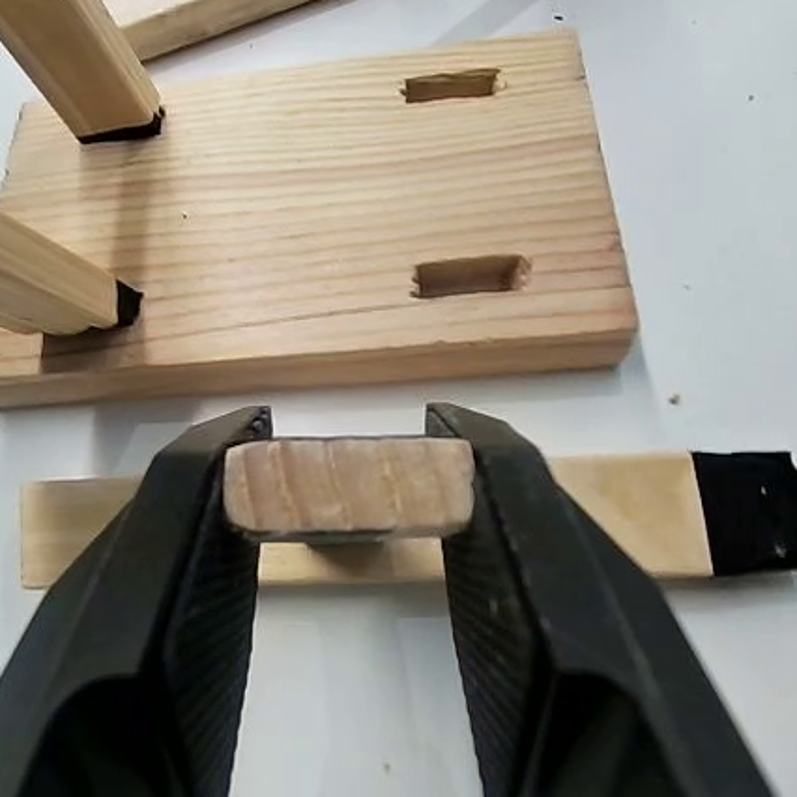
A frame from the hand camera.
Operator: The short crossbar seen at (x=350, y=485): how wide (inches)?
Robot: Close to 0.5 in.
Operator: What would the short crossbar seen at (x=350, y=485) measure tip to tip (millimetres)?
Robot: close to 32 mm
